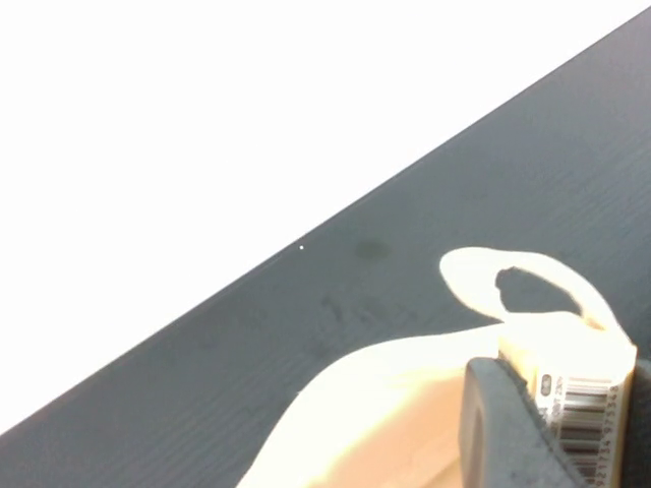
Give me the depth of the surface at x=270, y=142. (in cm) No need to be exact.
That's 37 cm.
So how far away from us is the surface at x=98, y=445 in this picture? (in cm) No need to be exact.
Close to 31 cm.
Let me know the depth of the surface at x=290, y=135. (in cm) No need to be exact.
About 38 cm from the camera.
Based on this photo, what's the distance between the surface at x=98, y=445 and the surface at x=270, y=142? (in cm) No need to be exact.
approx 19 cm
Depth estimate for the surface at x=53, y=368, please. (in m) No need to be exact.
It's 0.36 m away.
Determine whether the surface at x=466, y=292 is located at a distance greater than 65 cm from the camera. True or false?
False.
